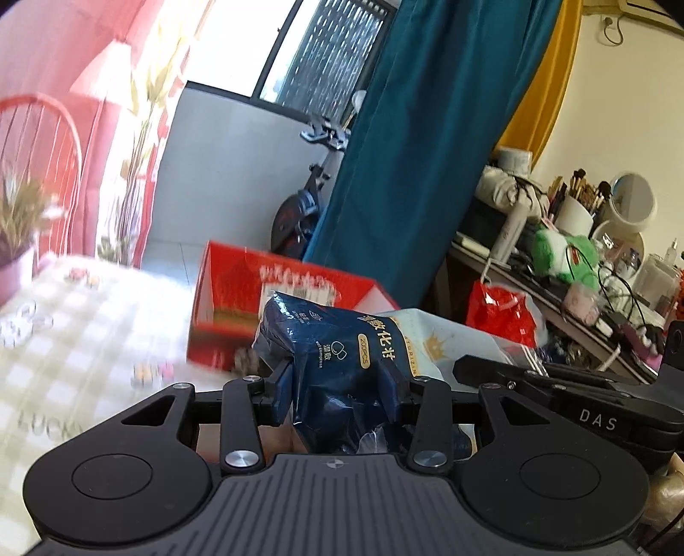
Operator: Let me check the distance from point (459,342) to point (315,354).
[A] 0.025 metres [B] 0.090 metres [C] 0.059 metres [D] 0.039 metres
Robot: [B]
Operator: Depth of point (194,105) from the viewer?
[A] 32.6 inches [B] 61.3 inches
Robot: [B]
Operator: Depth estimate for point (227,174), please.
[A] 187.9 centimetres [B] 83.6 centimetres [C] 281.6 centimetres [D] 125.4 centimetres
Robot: [A]
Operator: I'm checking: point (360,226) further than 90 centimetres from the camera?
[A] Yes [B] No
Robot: [B]
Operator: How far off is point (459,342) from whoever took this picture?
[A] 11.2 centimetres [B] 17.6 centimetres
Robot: [B]
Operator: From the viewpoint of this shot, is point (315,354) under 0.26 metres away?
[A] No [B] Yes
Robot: [B]
